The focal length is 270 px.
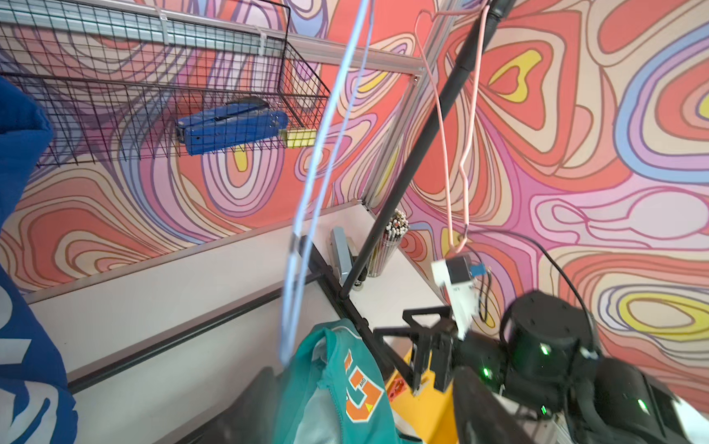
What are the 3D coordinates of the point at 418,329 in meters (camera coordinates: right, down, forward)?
(0.078, 0.121, 0.326)

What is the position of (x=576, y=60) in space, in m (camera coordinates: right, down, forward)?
(0.415, -0.281, 0.505)

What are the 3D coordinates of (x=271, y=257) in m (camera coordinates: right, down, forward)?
(-0.216, 0.088, 0.724)

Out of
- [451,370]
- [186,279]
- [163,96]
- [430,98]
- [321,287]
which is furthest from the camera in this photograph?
[430,98]

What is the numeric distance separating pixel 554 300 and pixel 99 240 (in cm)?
74.8

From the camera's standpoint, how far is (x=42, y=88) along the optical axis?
373mm

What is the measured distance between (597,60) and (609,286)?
1.324ft

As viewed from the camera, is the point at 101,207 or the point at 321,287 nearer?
the point at 101,207

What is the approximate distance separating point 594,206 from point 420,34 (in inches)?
21.21

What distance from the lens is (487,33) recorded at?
30.9cm

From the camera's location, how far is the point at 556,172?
22.20 inches

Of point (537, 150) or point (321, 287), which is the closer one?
point (537, 150)

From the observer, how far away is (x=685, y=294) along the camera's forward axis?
459 mm

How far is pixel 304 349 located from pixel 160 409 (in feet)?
0.928

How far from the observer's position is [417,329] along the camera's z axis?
32.6cm

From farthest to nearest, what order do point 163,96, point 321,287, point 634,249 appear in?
point 321,287, point 634,249, point 163,96

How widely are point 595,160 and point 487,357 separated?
446 mm

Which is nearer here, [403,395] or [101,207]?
[101,207]

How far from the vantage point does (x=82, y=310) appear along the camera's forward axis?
1.704ft

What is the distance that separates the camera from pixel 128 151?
1.568 feet

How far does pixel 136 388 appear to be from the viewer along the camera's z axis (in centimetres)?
46.9

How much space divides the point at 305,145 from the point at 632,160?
573 mm

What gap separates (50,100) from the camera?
0.384 meters
